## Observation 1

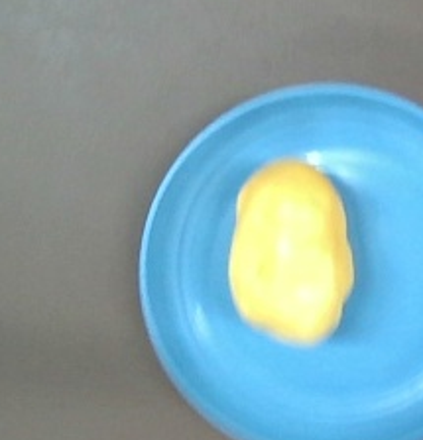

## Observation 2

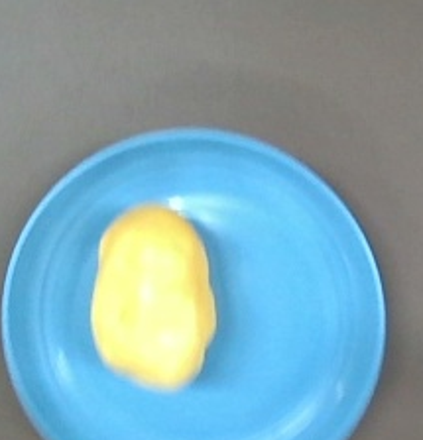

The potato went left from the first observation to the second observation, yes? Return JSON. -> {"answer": "yes"}
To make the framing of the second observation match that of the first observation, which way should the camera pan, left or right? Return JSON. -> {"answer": "left"}
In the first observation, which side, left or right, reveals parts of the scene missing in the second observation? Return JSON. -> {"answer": "left"}
